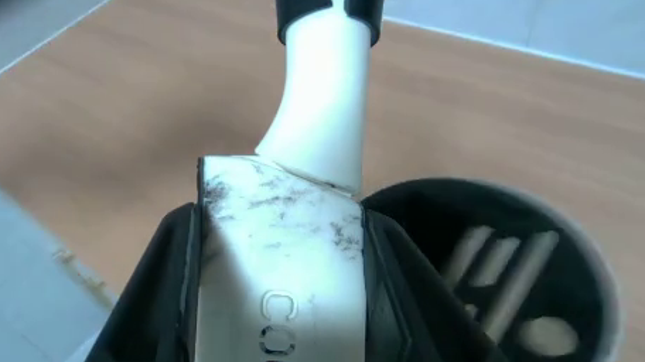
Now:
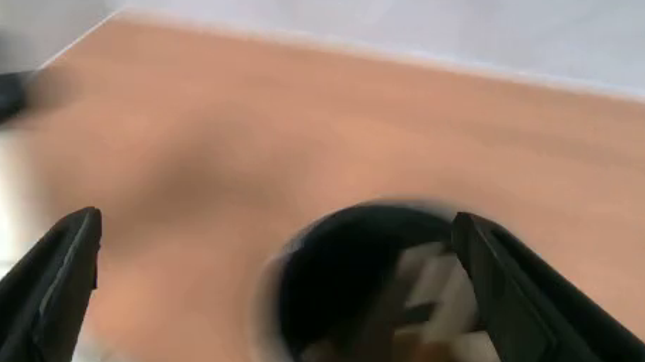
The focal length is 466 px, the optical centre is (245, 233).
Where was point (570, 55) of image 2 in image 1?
[630, 35]
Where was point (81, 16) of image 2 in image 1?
out of view
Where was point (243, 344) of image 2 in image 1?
hidden
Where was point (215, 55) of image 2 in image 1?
[250, 16]
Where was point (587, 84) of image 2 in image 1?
[644, 66]
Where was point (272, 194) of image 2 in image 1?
hidden
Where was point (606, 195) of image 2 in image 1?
out of view
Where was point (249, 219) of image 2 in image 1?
hidden
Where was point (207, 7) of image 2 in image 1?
out of view
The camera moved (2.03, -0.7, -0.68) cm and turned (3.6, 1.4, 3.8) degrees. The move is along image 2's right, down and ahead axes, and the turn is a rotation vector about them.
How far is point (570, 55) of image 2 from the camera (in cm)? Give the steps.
In image 1: (630, 35)
Lens distortion: small
Corrected for the turn = (630, 35) rotated by (-3.6, -1.4, -3.8) degrees = (590, 49)
Disparity in x = 590 - 570 = 20 px
Pixels from centre = 590 - 245 = 345 px
Depth = (focal length * move right - pixels from centre * move ahead) / disparity = (466 * 2.03 - 345 * (-0.68)) / 20 = (945.98 - (-234.6)) / 20 = 1180.58 / 20 = 59.0 cm
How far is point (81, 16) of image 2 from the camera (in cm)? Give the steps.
In image 1: out of view, so can't triangulate
Estimated depth ~ 101.1 cm
